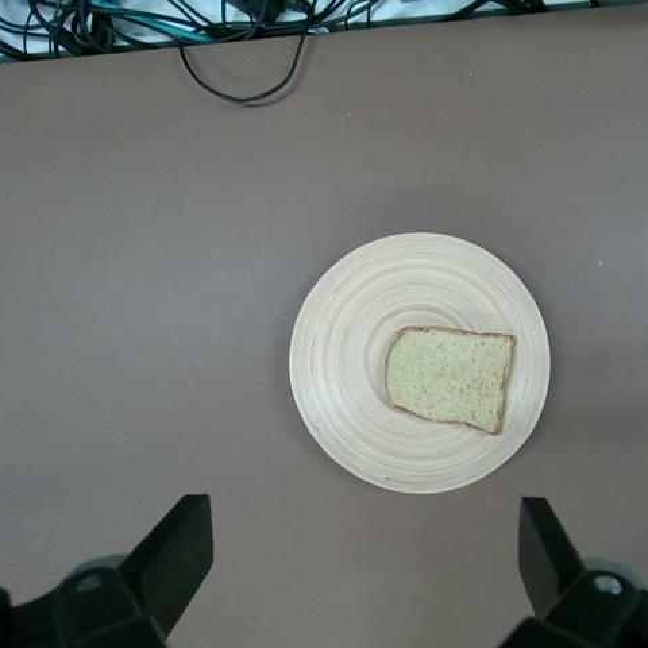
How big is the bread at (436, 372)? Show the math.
Real size ≈ 13.9 cm
Edge pixels: (387, 364), (505, 385)
Size in pixels = √((505 − 387)² + (385 − 364)²) = 120 px
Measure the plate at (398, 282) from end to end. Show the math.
Real size ≈ 30.1 cm
Edge pixels: (328, 454), (511, 271)
Size in pixels = √((511 − 328)² + (454 − 271)²) = 259 px
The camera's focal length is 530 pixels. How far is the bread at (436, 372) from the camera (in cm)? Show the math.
Depth = focal length × real size ÷ size in pixels = 530 × 13.9 ÷ 120 = 61.4 cm
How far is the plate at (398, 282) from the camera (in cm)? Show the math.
Depth = focal length × real size ÷ size in pixels = 530 × 30.1 ÷ 259 = 61.6 cm
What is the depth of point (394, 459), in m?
0.618
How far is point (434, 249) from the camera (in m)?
0.611
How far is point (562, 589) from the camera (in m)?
0.112
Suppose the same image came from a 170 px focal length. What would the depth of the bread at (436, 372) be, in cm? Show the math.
Depth = focal length × real size ÷ size in pixels = 170 × 13.9 ÷ 120 = 19.7 cm
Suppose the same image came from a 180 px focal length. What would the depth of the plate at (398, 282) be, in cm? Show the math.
Depth = focal length × real size ÷ size in pixels = 180 × 30.1 ÷ 259 = 20.9 cm
